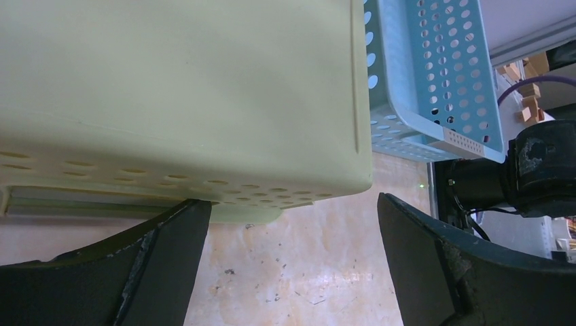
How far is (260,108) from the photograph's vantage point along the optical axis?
0.106 metres

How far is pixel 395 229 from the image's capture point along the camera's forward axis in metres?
0.123

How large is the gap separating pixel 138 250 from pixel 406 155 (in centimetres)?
28.1

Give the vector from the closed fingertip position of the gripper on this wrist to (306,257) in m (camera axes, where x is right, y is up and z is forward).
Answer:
(0.010, -0.050, 0.066)

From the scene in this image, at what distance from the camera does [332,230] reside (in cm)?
23.7

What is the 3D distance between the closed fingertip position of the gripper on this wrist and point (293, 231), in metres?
0.069

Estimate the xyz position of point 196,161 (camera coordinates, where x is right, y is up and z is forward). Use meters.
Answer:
(-0.030, 0.001, 0.091)

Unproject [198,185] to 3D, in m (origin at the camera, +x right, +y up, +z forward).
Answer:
(-0.036, -0.008, 0.112)

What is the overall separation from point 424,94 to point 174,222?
0.341 meters

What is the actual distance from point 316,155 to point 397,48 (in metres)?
0.298

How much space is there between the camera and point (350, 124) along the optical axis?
0.442 ft

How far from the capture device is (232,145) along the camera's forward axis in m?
0.097

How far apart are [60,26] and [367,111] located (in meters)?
0.119

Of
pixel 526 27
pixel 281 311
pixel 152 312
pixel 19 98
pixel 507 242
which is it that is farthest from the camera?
pixel 526 27

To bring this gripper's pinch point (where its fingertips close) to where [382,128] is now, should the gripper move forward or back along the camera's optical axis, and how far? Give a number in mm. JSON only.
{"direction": "forward", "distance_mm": 54}

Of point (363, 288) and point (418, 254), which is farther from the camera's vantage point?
point (363, 288)

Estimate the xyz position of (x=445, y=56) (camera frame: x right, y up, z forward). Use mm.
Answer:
(180, 126, 343)

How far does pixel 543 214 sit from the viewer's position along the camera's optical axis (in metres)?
0.293

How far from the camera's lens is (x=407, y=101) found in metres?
0.353

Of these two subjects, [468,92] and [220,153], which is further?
[468,92]

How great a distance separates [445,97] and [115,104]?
1.156 ft

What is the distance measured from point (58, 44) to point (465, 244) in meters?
0.119

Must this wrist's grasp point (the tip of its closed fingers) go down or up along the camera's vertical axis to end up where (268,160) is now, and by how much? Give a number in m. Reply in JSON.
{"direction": "up", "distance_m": 0.020}

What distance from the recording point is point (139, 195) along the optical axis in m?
0.126

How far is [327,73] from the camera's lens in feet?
0.429

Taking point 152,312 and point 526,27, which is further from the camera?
point 526,27

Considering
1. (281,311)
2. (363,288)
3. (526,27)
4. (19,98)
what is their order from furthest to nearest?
1. (526,27)
2. (363,288)
3. (281,311)
4. (19,98)
